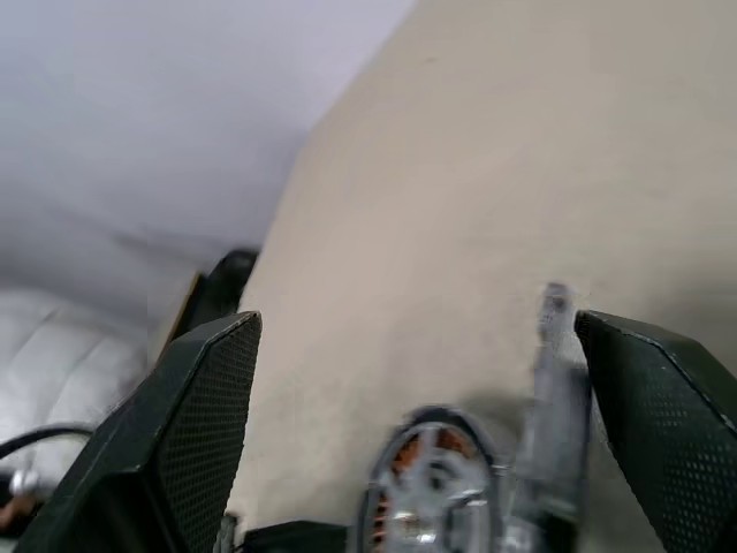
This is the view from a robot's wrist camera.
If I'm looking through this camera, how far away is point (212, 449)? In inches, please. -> 2.9
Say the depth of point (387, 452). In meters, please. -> 0.160
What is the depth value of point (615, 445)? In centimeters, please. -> 8.2
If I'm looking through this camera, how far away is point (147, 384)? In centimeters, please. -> 6.8
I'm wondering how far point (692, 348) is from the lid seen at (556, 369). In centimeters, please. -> 2.6
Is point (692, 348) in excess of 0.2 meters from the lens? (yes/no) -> No
